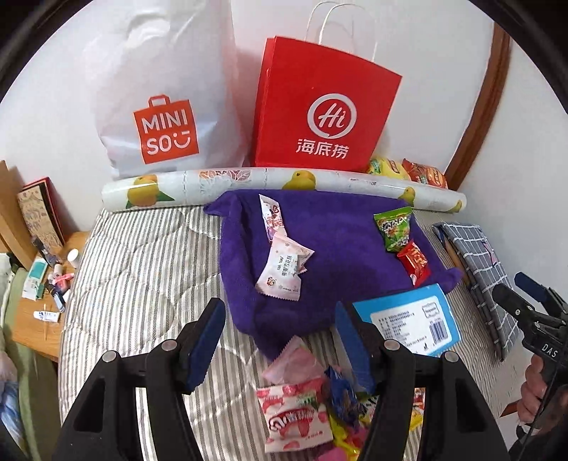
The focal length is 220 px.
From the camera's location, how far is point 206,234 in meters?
0.305

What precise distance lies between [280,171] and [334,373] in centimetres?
28.1

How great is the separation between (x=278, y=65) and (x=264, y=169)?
16.4 cm

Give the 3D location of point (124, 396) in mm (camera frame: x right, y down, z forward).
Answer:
(-54, 52, 47)

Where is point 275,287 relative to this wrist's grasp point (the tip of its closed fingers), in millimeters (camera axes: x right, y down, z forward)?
(-6, 13, 117)

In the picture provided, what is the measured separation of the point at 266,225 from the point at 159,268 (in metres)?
0.155

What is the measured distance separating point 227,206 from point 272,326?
0.615 feet

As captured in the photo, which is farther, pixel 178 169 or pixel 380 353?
pixel 178 169

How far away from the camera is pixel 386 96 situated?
0.276 metres

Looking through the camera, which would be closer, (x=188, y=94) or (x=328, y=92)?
(x=188, y=94)

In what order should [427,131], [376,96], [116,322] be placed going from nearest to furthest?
[116,322], [376,96], [427,131]

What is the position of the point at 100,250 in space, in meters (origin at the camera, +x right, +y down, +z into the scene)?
(-0.270, 0.006, 0.247)

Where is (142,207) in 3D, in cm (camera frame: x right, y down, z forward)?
(-22.3, -6.2, 29.9)

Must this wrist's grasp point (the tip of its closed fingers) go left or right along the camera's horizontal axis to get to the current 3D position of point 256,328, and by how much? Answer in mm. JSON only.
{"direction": "left", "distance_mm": 22}

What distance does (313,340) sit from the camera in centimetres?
23.0

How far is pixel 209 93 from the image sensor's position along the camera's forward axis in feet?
0.725

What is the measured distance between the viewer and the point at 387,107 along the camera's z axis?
293 millimetres

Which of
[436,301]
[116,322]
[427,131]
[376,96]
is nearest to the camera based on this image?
[116,322]

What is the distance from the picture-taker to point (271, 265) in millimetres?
252

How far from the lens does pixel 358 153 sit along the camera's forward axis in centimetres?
36.6

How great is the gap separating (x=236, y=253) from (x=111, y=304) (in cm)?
17.8

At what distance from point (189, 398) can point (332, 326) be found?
0.175m

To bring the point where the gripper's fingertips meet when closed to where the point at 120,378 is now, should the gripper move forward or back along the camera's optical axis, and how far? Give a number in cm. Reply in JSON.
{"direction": "back", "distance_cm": 8.1}

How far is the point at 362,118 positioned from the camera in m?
0.309

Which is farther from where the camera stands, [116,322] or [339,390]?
[116,322]

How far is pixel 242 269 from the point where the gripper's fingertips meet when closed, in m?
0.112

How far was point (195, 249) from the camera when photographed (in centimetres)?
28.4
